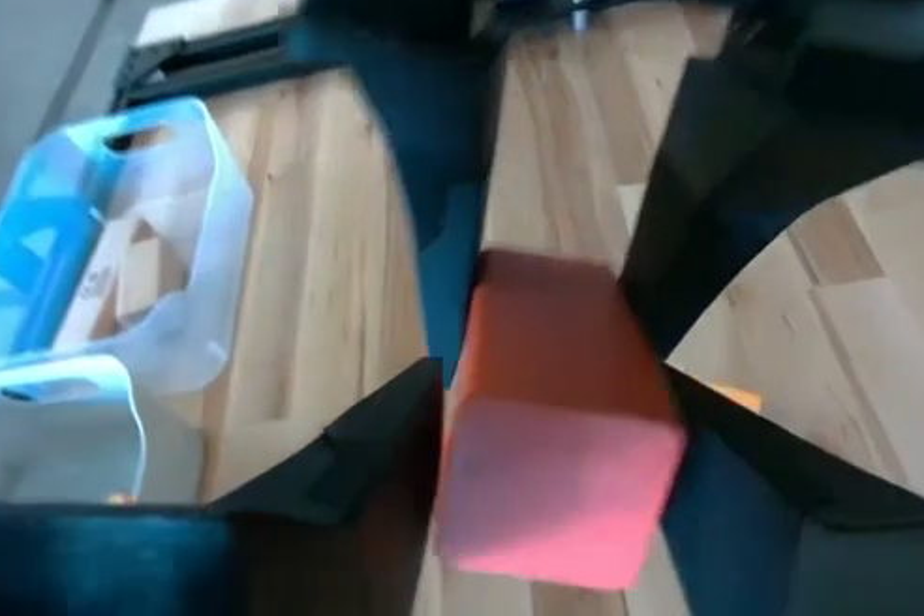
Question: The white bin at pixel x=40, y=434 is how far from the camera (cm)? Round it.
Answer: 36 cm.

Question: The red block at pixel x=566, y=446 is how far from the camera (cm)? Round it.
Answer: 8 cm.

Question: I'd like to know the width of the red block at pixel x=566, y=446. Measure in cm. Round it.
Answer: 3 cm.

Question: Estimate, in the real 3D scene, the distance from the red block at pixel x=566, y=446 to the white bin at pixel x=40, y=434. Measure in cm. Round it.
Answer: 41 cm.

